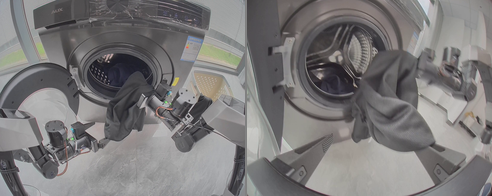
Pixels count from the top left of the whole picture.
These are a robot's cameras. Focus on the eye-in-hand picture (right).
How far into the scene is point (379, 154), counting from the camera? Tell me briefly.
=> From where the picture was taken, point (379, 154) is about 38.8 centimeters away.
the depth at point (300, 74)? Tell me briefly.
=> From where the picture was taken, point (300, 74) is about 15.5 centimeters away.
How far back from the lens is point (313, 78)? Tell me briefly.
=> Relative to the camera, point (313, 78) sits at a depth of 41.6 centimeters.
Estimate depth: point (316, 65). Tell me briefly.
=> Point (316, 65) sits 37.7 centimeters from the camera.
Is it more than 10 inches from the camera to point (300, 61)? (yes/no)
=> no
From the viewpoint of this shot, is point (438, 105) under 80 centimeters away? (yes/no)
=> no
